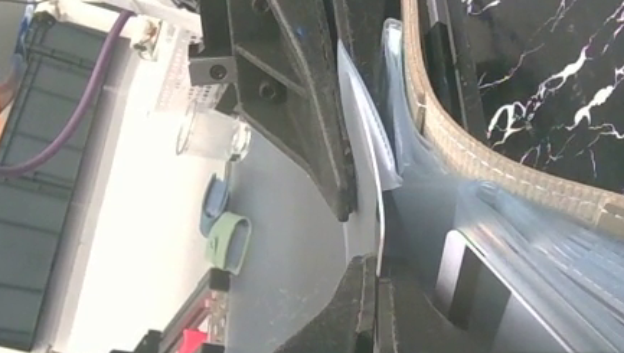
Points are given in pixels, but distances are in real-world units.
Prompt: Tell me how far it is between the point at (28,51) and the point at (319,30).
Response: It's about 287.3 cm.

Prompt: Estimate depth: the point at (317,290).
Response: About 60.2 cm from the camera.

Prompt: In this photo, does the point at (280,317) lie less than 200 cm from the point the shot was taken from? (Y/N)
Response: Y

